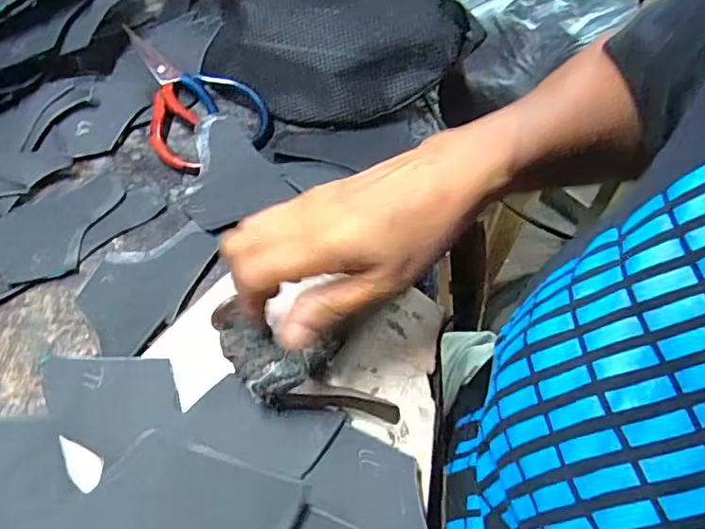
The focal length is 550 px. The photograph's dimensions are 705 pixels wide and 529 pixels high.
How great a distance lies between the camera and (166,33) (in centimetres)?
51.4

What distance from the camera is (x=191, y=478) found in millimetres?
233

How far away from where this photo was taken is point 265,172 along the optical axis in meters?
0.44

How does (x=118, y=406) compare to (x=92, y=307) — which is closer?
(x=118, y=406)

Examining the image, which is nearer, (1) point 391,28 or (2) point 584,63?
(2) point 584,63

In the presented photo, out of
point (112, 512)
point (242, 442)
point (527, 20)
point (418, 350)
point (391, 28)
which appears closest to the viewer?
point (112, 512)

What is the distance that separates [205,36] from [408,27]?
0.632 feet

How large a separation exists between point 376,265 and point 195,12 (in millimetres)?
384

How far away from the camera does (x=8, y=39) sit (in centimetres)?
42.1

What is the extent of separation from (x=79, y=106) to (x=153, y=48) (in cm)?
9.9

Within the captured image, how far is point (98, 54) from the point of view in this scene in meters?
0.48

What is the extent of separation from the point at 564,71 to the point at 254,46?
0.26m

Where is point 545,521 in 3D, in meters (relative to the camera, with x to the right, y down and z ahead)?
(0.066, 0.091, 0.207)

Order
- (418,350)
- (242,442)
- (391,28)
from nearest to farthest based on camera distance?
(242,442) < (418,350) < (391,28)

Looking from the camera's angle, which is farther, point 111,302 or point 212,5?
point 212,5

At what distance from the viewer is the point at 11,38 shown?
42.2 centimetres

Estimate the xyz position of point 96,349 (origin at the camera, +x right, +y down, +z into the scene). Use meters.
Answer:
(-0.175, 0.058, 0.355)

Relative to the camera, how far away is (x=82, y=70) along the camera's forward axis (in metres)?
0.47

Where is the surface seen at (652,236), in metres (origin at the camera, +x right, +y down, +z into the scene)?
(0.103, -0.010, 0.208)

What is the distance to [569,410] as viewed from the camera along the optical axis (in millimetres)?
205

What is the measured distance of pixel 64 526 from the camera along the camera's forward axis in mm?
210

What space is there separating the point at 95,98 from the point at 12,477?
0.35 m

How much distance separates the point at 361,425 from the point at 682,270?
0.593 ft
